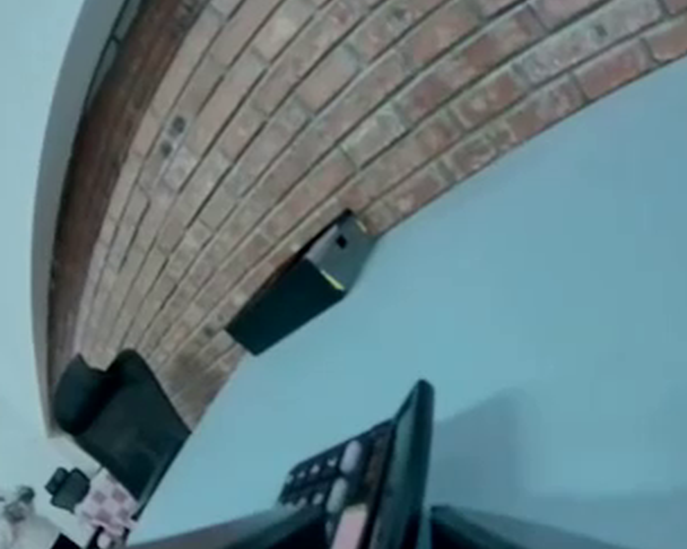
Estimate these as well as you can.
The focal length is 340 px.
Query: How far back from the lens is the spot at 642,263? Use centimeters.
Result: 15 cm
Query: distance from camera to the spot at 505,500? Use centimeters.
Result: 11 cm
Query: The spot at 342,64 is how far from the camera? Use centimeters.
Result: 51 cm
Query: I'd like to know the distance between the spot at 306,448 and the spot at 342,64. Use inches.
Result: 21 in
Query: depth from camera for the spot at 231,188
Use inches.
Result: 27 in
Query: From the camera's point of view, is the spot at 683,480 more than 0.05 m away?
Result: Yes
